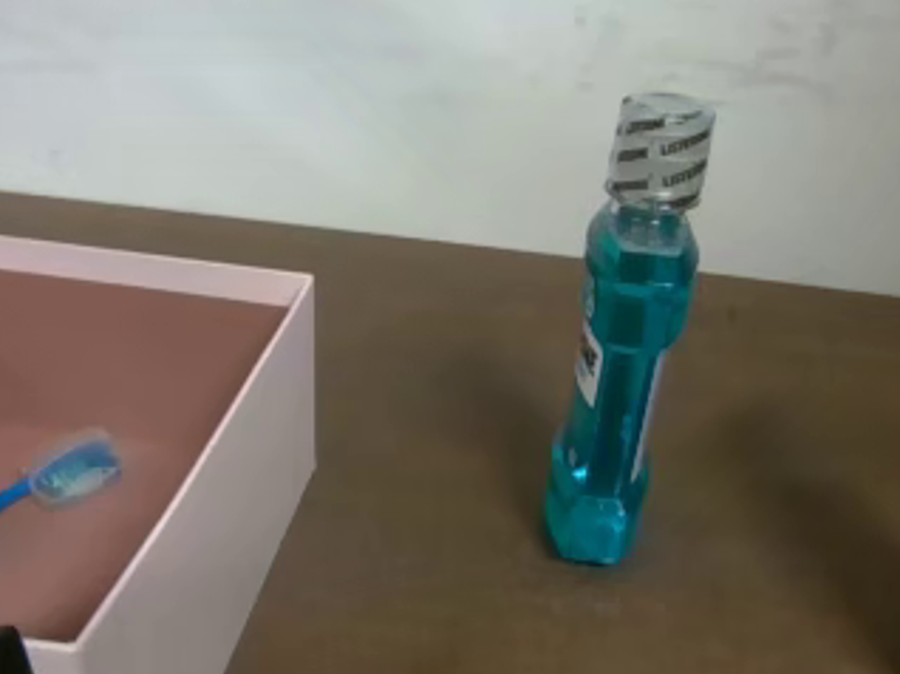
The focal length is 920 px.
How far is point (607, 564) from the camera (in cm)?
36.2
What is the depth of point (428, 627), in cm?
32.7
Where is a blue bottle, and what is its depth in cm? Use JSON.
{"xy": [638, 242], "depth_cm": 30.0}
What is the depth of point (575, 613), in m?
0.338
